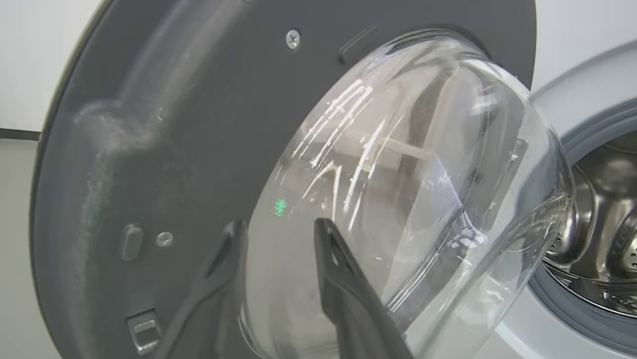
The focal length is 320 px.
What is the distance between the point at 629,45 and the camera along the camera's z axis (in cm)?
33.9

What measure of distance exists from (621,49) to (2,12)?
1363 millimetres

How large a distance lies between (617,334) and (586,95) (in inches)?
11.92

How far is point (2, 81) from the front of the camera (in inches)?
36.44

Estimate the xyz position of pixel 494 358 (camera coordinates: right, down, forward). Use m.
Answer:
(0.259, 0.265, 0.498)

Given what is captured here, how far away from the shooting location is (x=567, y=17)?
0.352m

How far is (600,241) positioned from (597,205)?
0.245 feet

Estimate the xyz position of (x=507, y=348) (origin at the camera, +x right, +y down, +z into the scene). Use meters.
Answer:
(0.270, 0.243, 0.484)

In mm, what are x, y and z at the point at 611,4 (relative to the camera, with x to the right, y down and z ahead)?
(294, -176, 332)

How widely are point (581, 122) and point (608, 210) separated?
1.220ft

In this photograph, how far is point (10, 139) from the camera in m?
1.102

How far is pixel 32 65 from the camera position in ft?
2.976

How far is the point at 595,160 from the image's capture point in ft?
2.029

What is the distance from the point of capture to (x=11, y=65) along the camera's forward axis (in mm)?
900

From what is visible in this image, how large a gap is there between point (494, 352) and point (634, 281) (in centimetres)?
36.8

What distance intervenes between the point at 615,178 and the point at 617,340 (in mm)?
327

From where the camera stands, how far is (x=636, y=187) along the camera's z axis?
1.998 ft

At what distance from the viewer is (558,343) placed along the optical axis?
46.5 centimetres
